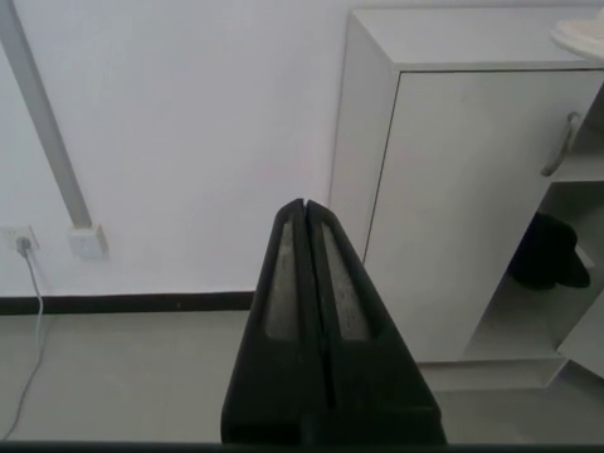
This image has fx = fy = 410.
camera-to-black slippers at (x=551, y=252) distance: 0.813 metres
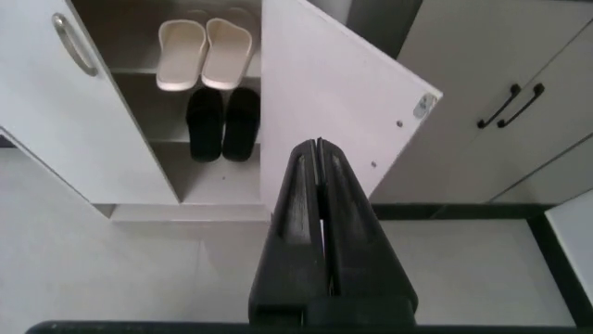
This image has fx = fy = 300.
camera-to-surface at (x=107, y=186) distance: 0.856 metres
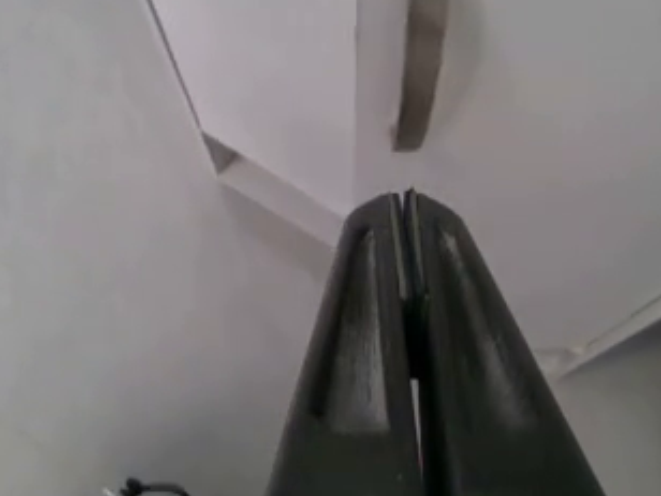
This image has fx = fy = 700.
camera-to-surface at (x=61, y=258) distance: 0.942 metres
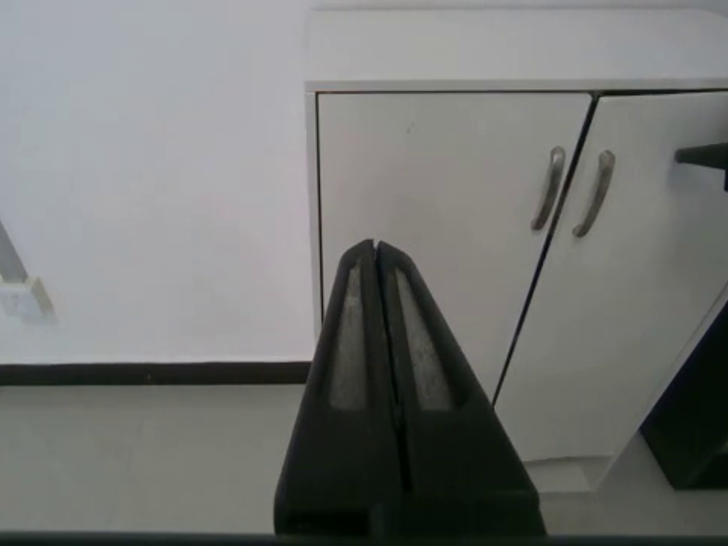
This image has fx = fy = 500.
camera-to-cabinet at (x=458, y=152) distance: 0.454 metres
